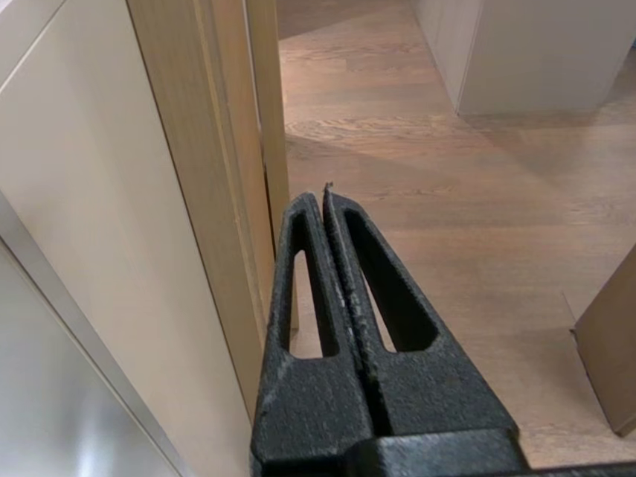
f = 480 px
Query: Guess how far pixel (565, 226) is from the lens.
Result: 43 in.
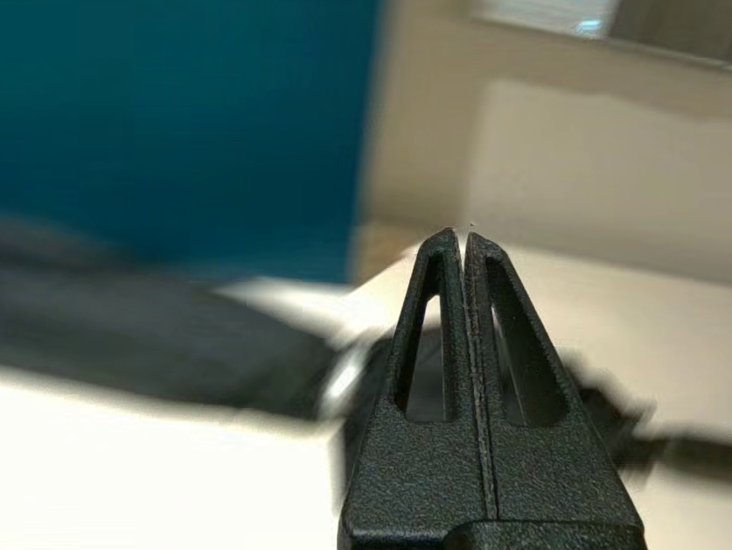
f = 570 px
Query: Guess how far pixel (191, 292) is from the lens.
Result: 14 in.
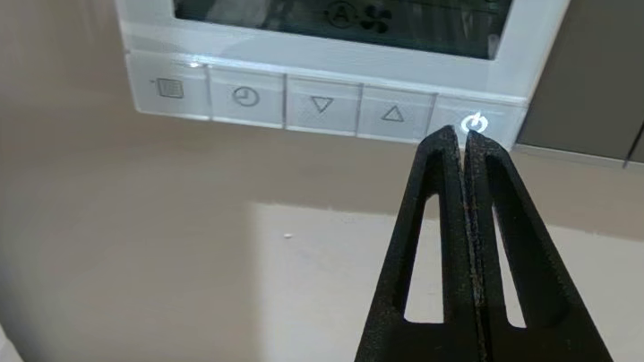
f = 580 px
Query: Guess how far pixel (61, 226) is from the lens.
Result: 8 in.
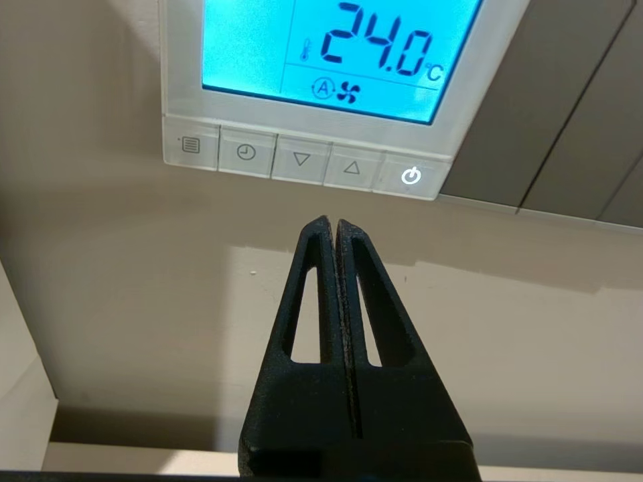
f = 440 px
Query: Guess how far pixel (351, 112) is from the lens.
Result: 5 in.
